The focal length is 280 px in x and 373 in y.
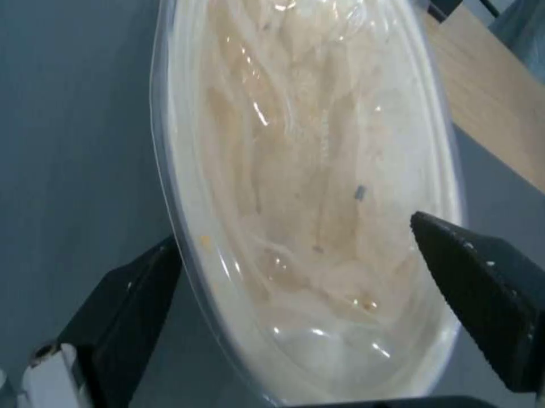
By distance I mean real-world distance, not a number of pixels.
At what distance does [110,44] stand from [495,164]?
41.6cm

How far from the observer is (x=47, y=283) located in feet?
0.35

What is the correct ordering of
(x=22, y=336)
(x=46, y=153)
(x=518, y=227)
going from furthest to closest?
(x=518, y=227), (x=46, y=153), (x=22, y=336)

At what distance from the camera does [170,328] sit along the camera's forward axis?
0.12 meters

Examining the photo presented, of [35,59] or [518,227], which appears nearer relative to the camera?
[35,59]

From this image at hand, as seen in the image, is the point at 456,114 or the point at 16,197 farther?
the point at 456,114

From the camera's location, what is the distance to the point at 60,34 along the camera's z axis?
13.7cm

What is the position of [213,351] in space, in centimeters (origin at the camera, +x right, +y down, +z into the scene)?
(-2.7, 5.0, 12.8)

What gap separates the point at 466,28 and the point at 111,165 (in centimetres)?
54.7

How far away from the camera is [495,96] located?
1.371ft

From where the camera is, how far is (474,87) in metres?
0.39

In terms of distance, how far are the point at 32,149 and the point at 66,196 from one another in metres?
0.02

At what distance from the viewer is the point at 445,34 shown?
39.2cm

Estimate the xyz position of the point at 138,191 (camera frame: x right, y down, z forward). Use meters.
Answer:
(-0.064, -0.006, 0.132)

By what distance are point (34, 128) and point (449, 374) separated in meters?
0.27

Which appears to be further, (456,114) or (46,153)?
(456,114)

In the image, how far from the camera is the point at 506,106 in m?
0.42

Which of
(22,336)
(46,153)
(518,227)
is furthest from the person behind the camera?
(518,227)

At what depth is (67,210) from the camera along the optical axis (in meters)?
0.12

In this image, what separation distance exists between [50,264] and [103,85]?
0.234 ft

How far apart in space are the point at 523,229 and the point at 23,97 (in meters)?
0.46

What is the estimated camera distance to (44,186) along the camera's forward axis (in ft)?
0.38

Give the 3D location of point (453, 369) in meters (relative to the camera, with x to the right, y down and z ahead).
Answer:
(0.131, 0.088, 0.197)
